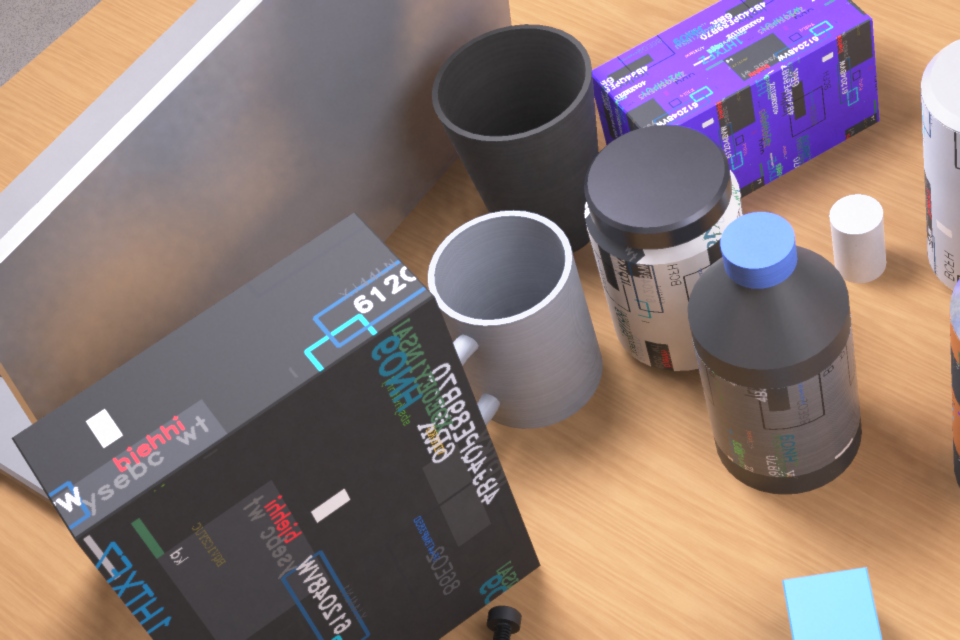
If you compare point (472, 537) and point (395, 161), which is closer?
point (472, 537)

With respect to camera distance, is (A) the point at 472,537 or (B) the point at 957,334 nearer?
(B) the point at 957,334

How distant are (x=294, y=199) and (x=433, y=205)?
127 millimetres

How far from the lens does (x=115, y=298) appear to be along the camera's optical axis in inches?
29.80

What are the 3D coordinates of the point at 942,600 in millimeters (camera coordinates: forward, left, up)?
(740, -198, -120)

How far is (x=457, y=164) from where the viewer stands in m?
0.967

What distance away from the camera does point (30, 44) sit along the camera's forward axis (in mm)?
2567

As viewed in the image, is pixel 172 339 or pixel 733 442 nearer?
pixel 172 339

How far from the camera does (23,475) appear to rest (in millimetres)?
883

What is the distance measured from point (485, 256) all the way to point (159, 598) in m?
0.261

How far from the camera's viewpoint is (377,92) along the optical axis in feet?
2.826

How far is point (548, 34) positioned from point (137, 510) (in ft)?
1.180

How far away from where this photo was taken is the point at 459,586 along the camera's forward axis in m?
0.767

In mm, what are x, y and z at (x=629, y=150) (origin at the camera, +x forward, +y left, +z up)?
(795, -69, 78)

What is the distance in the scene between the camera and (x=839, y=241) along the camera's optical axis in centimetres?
83.5

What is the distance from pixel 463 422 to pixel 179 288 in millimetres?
173

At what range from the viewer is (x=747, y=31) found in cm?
87.3
